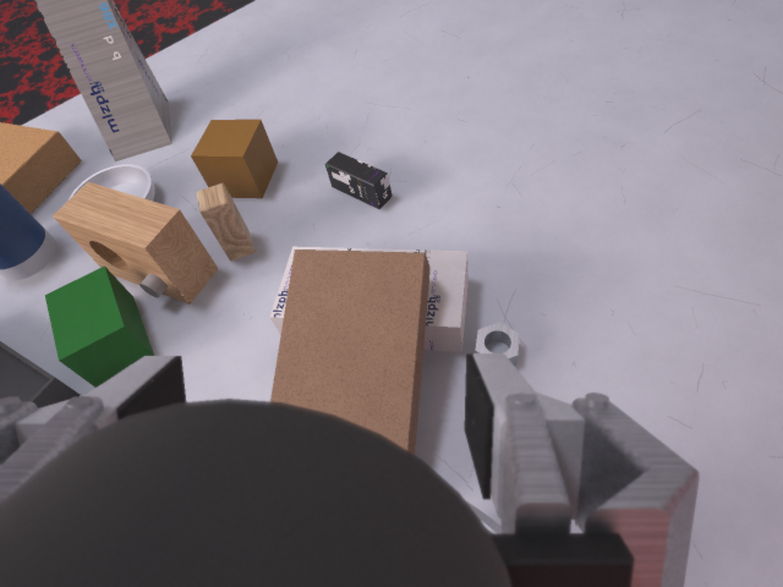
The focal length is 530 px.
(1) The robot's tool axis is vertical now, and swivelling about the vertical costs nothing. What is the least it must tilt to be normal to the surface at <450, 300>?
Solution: 0°.
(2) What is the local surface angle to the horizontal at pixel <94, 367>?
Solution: 90°.
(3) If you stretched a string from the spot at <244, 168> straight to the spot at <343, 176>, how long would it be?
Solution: 80 mm.
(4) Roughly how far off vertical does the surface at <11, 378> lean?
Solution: 90°.
